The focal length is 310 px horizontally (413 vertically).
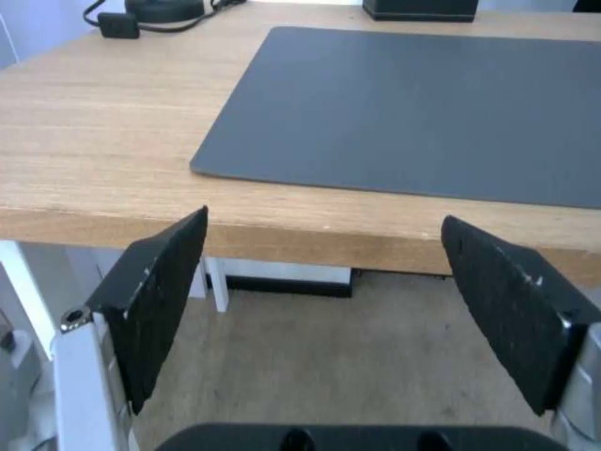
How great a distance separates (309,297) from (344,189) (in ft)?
3.343

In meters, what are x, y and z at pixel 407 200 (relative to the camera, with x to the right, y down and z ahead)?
(0.072, -0.013, 0.204)

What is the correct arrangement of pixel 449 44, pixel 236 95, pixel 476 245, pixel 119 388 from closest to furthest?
pixel 119 388 < pixel 476 245 < pixel 236 95 < pixel 449 44

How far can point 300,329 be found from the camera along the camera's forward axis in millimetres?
1115

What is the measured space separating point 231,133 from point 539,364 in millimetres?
235

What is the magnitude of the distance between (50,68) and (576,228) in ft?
1.760

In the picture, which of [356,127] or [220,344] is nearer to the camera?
[356,127]

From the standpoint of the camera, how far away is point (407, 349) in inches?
41.71

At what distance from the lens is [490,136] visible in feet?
0.864

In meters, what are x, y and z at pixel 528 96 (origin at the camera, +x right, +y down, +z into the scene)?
(0.249, -0.106, 0.328)

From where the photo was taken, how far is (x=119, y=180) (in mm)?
215

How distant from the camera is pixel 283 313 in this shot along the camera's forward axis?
3.802 feet

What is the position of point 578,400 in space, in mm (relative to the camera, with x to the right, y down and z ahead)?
(68, 32, 73)

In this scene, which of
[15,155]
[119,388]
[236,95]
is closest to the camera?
[119,388]

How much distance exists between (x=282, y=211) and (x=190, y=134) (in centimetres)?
11.8

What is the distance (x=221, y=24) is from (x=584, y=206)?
1.787 feet

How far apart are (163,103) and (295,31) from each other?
28.4 cm

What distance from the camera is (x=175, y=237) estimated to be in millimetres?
104

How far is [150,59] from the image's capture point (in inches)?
16.00

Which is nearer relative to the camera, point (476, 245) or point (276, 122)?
point (476, 245)

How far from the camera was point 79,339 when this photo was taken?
0.071 meters

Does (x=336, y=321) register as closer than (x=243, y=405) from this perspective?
No

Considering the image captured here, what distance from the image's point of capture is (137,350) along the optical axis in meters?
0.082
